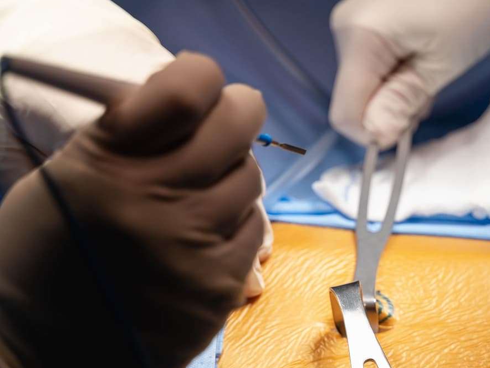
How far away from the viewer does the brown surgical glove at [143, 250] sit?
Answer:
51.4 cm or so.
I'd like to know the width of the electrocautery pen at [93, 87].
Answer:
It measures about 1.3 cm.
Looking at this picture, how long is the electrocautery pen at [93, 87]?
Answer:
Looks like 15.7 cm.
How far does the electrocautery pen at [93, 87] lie from the point of view of this shot?
Answer:
I'd say 50.2 cm.
